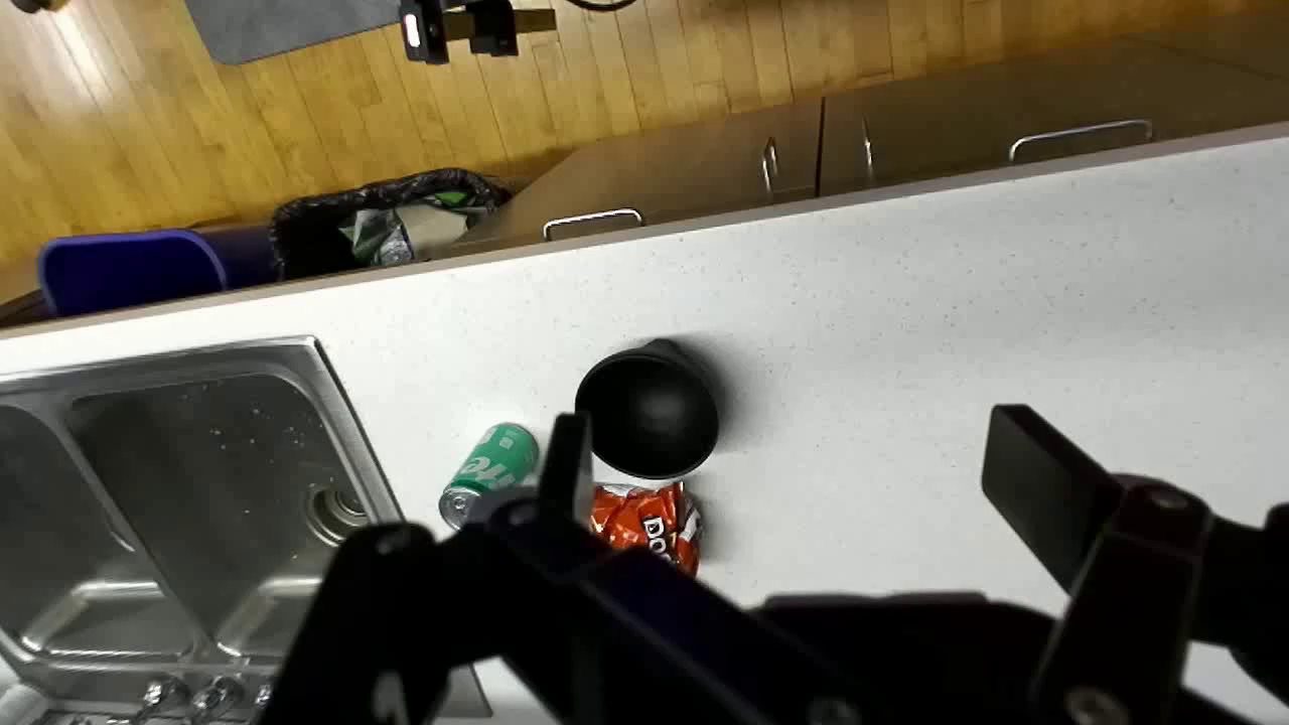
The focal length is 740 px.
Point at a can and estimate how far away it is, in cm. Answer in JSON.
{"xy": [498, 464], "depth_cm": 66.3}
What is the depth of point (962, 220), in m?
0.54
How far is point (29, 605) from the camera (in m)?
1.13
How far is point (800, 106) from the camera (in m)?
1.23
